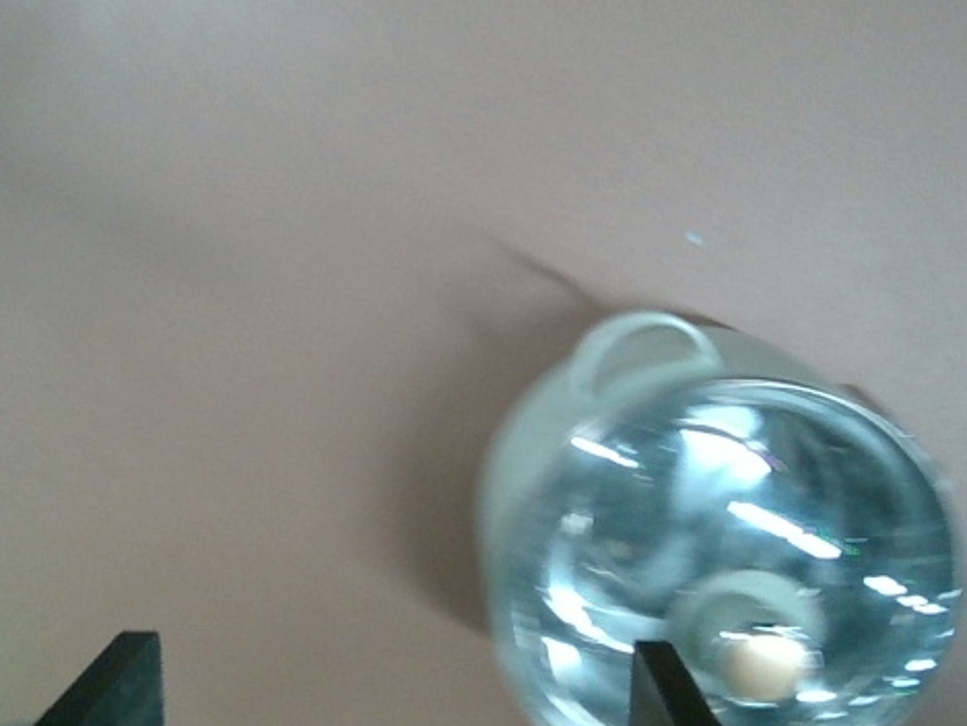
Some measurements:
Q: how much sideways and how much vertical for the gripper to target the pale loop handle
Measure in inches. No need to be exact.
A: right: 3, up: 2
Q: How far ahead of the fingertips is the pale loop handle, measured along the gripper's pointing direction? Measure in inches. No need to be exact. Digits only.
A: 11
